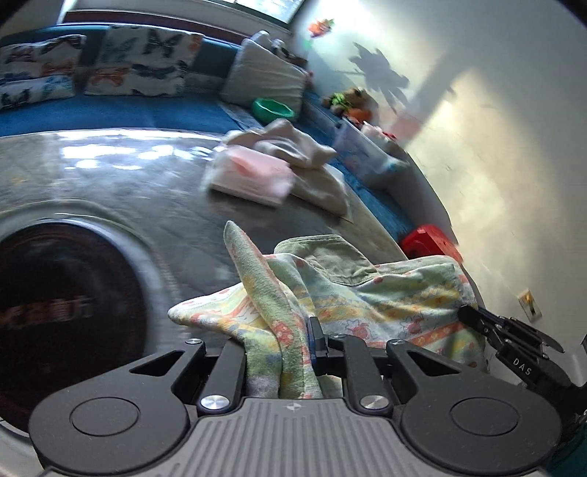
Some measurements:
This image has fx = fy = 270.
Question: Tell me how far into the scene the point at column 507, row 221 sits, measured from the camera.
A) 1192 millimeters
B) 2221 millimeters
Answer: A

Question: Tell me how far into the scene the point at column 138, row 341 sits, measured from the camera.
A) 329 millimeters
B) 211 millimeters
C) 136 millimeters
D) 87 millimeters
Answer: B

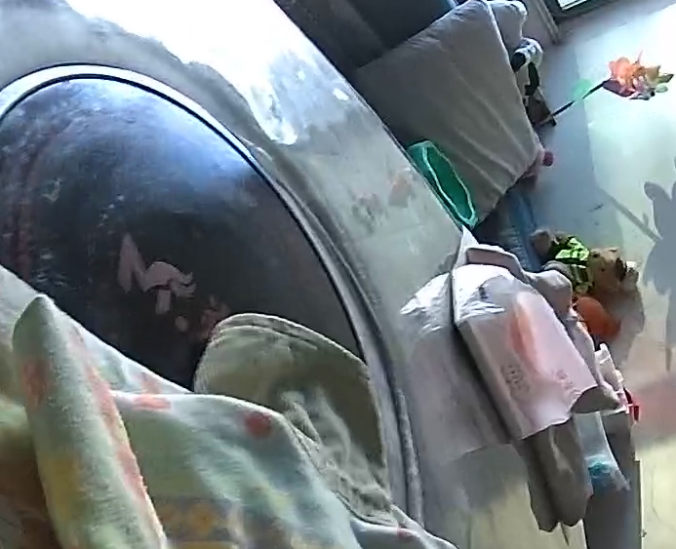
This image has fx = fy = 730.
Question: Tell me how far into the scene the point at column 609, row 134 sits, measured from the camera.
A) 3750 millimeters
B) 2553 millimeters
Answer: B

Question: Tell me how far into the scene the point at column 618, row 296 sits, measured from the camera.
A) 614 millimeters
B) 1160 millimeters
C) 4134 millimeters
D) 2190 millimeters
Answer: D

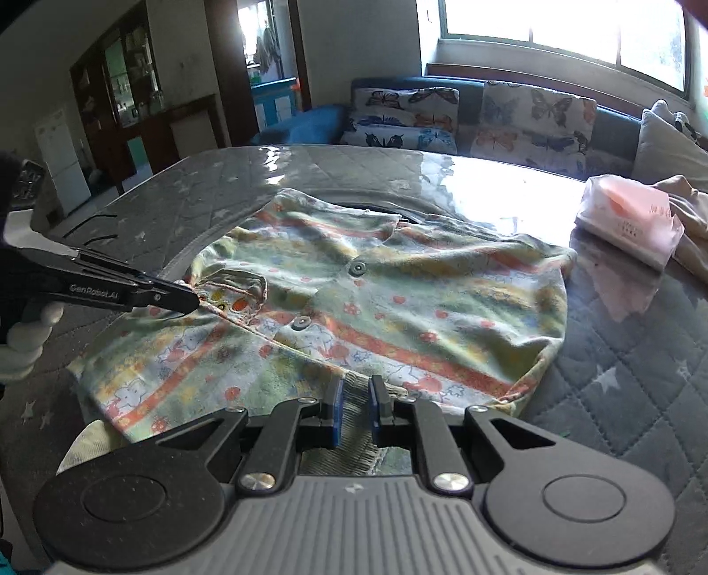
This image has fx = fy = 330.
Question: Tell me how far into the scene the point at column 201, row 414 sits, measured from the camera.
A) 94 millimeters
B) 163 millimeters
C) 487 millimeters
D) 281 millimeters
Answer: B

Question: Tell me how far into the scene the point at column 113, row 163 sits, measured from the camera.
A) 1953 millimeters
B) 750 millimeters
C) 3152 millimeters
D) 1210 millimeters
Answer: C

